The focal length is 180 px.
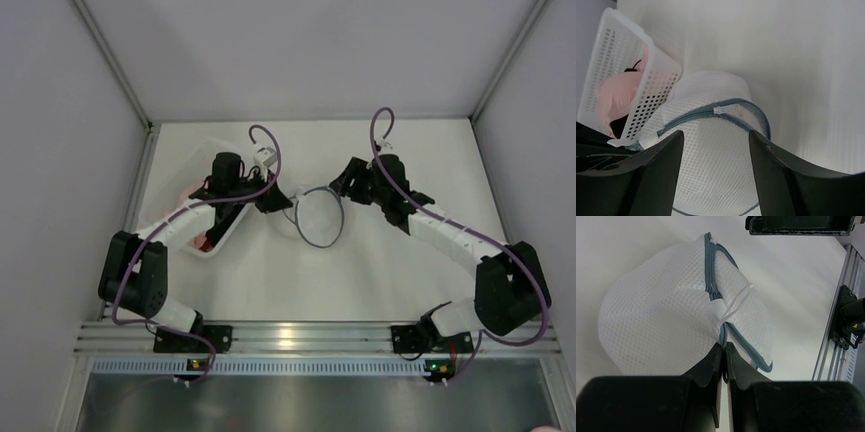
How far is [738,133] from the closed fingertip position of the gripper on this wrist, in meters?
0.048

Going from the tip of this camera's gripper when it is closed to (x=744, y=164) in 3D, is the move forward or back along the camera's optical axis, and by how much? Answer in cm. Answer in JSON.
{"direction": "forward", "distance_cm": 4.5}

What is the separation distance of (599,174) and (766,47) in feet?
0.914

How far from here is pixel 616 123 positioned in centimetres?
38.1

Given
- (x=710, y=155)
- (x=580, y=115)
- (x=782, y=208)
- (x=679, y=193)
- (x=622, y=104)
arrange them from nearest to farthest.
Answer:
1. (x=782, y=208)
2. (x=710, y=155)
3. (x=679, y=193)
4. (x=622, y=104)
5. (x=580, y=115)

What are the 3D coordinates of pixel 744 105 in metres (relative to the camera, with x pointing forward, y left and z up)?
(0.202, -0.028, 0.005)

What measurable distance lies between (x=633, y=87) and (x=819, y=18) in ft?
1.222

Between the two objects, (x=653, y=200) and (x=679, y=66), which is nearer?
(x=653, y=200)

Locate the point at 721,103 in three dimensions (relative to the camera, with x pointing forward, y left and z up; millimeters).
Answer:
(190, -1, 7)

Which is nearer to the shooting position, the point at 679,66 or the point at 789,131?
the point at 789,131

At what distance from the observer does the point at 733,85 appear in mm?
225

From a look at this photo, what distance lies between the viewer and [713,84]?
235 mm

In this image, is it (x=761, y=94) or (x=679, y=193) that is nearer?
(x=679, y=193)

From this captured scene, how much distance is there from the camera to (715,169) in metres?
0.194

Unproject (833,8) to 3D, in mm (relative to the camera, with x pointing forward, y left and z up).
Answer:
(227, -147, 131)

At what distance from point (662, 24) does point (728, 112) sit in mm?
381

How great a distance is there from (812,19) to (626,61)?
46.8cm

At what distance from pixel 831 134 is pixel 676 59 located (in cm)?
34.6

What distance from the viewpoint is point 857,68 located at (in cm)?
21.0

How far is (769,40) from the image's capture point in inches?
10.98

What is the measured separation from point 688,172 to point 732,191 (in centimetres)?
5.6

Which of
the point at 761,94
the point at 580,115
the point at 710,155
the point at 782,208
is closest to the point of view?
the point at 782,208

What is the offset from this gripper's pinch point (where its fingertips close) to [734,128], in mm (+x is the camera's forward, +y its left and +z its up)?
(41, -19, -1)

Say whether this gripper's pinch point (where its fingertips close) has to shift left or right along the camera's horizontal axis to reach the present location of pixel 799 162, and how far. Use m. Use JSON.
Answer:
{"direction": "right", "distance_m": 0.041}

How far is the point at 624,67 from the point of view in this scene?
502 millimetres

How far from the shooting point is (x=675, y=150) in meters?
0.121

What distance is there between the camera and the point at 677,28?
0.417 m
